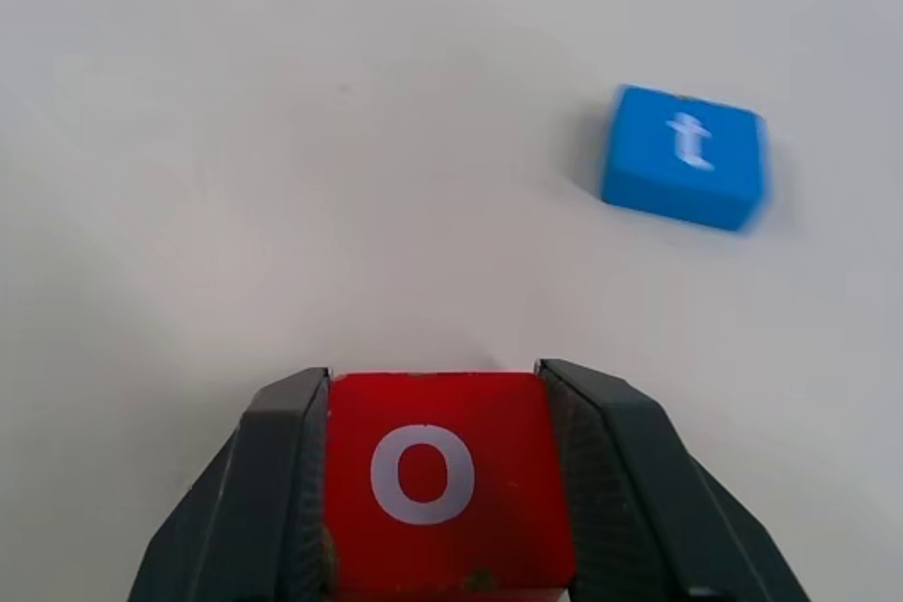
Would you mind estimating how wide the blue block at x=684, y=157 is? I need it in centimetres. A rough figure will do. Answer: 3 centimetres
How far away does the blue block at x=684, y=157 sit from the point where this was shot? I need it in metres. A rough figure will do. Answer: 0.14 metres
